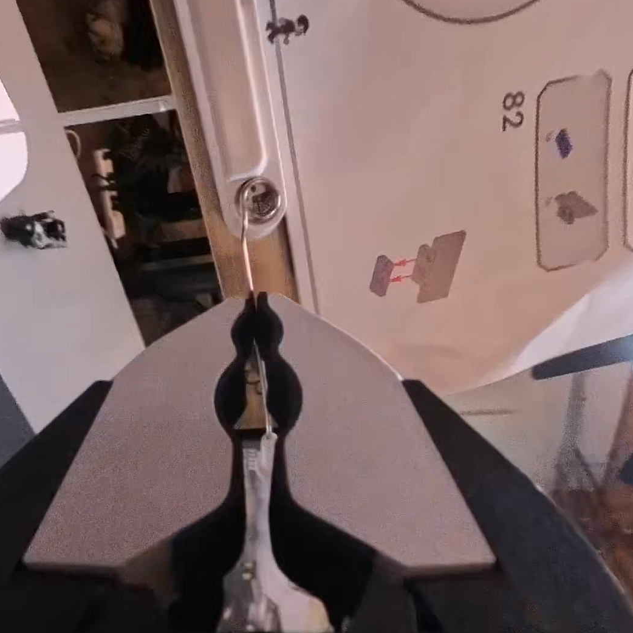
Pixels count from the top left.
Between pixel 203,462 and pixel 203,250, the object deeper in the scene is pixel 203,250.
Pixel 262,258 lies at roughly 14.0 centimeters from the camera.
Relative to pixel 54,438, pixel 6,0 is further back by 18.7 centimeters.
